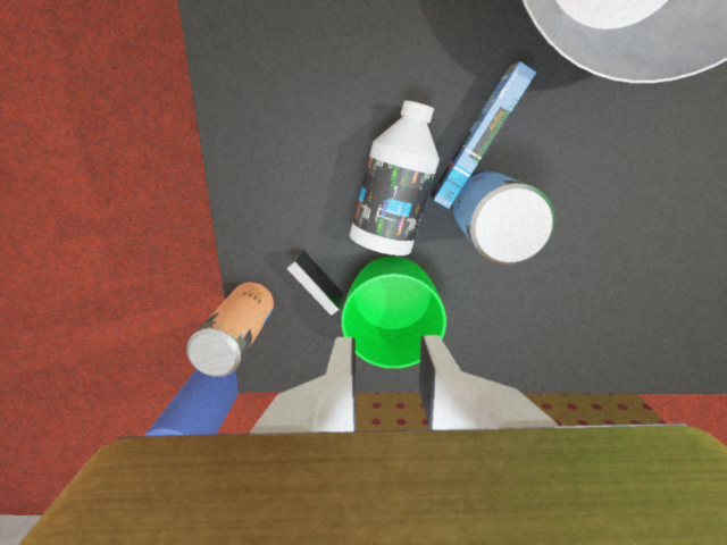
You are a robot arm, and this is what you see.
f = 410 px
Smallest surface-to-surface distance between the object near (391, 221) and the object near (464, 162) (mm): 7 mm
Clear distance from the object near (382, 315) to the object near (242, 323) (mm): 95 mm
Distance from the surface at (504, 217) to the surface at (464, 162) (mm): 87 mm
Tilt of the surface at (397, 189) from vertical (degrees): 89°
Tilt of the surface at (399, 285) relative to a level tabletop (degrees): 0°
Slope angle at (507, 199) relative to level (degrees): 0°
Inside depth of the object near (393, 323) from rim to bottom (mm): 76 mm
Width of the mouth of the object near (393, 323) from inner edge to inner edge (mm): 104 mm
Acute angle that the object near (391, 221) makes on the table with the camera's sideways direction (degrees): 76°
